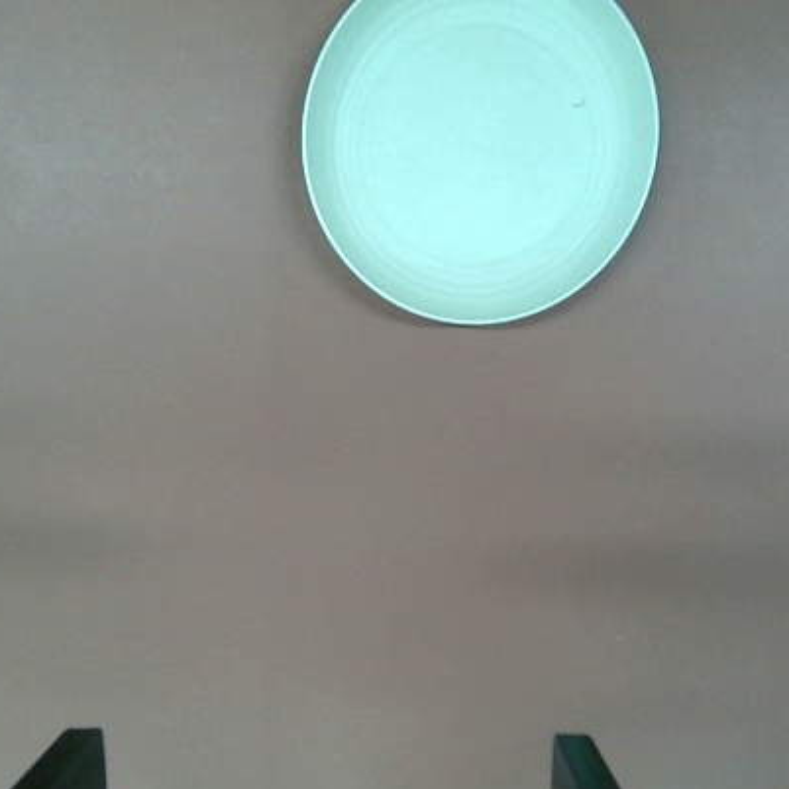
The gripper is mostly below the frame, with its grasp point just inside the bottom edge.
Query: Teleop check — nudging the hand 50 cm forward, would it still be short of the green plate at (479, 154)? Answer yes or no.
Result: no
Query: gripper has to go right for the green plate? Answer yes or no.
Result: yes
Query: Teleop question: on the wrist feed, do I drive up or down to aim at the green plate?
Result: up
